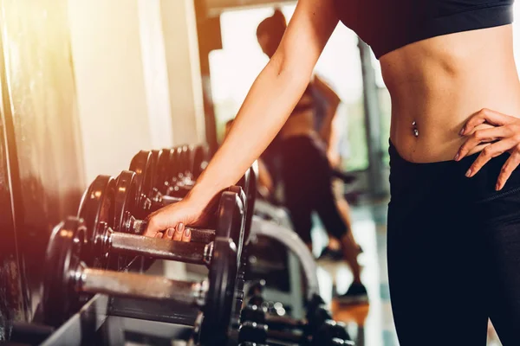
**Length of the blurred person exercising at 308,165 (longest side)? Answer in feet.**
4.9 ft

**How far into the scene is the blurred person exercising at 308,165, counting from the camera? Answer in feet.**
14.1 ft

